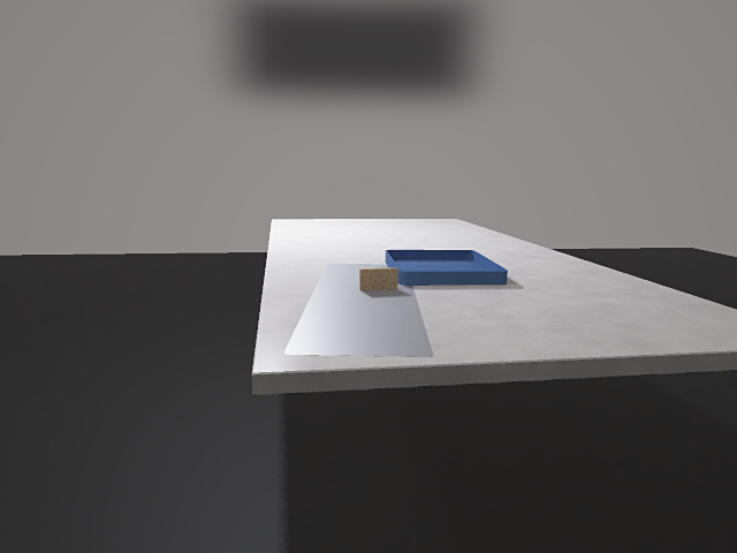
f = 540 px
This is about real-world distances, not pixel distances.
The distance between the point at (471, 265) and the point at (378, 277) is 357 mm.
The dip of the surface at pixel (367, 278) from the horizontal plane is 90°.
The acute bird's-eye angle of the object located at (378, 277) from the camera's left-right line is 14°.
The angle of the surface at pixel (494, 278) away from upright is 1°.
